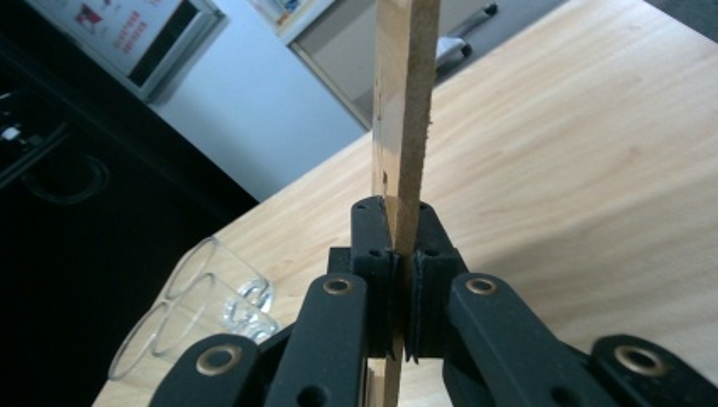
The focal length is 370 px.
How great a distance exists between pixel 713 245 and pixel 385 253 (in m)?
0.166

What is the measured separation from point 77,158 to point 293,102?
895mm

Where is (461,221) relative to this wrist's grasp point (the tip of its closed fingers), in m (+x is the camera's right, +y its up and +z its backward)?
(0.068, -0.007, -0.160)

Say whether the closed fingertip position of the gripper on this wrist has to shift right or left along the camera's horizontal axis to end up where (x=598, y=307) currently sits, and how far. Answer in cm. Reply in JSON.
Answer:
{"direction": "right", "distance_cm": 10.5}

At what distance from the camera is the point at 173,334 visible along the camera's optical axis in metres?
0.311

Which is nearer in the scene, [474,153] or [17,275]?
[474,153]

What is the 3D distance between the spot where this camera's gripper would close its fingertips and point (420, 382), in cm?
13.9

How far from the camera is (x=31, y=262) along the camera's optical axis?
123.1cm

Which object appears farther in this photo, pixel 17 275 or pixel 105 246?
pixel 105 246

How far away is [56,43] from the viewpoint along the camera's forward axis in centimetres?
134.6

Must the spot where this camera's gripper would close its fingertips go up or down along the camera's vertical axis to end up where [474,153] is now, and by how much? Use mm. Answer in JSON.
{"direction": "up", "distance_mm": 49}

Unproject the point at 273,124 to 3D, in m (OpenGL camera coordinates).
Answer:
(-0.392, 0.366, -1.713)

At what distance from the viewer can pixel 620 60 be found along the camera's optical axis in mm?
266

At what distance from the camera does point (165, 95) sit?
1.666 m

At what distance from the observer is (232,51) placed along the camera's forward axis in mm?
1508

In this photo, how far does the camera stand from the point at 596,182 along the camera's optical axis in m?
0.215

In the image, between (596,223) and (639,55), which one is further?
(639,55)

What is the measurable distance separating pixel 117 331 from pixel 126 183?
60.8cm

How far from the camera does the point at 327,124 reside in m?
1.692

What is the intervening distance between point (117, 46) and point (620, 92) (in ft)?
6.052

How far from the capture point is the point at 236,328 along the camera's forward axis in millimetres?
294

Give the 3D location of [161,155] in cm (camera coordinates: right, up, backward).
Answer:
(-84.6, 20.8, -158.2)

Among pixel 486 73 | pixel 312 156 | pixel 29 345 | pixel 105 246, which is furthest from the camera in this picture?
pixel 312 156

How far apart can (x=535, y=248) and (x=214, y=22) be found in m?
1.580

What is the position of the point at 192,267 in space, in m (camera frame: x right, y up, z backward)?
(-0.175, -0.067, -0.388)

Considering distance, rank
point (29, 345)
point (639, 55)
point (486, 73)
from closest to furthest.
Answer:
1. point (639, 55)
2. point (486, 73)
3. point (29, 345)

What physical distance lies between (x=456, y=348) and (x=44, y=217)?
1676mm
